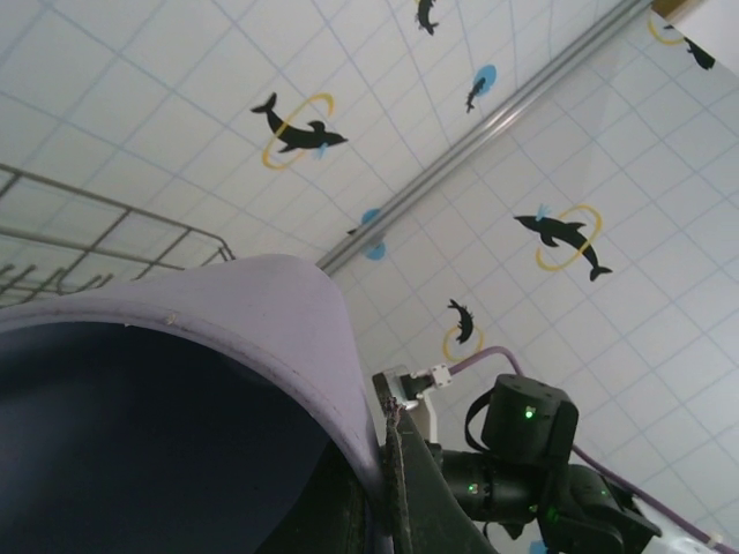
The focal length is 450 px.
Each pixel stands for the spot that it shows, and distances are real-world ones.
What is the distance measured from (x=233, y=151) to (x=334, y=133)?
0.504ft

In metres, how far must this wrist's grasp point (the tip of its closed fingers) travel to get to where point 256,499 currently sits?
0.06

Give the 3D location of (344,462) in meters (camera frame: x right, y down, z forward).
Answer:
(-0.004, 0.028, 0.070)

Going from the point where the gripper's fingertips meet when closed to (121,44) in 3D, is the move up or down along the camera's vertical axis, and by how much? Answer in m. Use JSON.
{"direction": "up", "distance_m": 0.237}

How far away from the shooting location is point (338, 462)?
0.07 m

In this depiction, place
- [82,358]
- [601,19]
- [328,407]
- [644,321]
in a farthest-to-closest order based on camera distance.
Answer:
[601,19] > [644,321] > [82,358] > [328,407]

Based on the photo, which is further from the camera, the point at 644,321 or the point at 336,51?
the point at 644,321

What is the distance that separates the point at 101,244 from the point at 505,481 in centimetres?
52.6

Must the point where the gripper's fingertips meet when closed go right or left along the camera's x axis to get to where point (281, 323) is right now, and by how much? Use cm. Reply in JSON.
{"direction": "left", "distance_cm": 1.7}

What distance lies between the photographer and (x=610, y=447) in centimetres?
74.2

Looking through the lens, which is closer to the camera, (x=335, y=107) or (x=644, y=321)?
(x=335, y=107)

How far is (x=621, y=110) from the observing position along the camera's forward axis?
0.81 m

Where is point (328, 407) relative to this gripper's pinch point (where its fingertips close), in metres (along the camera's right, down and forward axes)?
(-0.007, -0.014, -0.028)

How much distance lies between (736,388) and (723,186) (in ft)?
1.07

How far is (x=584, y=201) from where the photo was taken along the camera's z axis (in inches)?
31.88

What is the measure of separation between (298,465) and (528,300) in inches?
29.41

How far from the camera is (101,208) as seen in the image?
1.689 feet

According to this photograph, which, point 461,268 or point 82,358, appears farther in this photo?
point 461,268

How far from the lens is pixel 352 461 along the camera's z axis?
6.9cm

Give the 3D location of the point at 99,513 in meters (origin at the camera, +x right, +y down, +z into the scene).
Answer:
(-0.068, 0.059, 0.113)

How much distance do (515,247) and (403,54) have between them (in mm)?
407

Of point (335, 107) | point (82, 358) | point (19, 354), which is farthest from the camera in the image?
point (335, 107)

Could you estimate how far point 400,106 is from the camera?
0.69 m

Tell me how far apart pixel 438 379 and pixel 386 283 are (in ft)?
1.75

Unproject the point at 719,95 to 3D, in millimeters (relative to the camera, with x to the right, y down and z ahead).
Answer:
(596, -312, 759)

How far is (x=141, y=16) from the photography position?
38.2 cm

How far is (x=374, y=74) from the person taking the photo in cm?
60.2
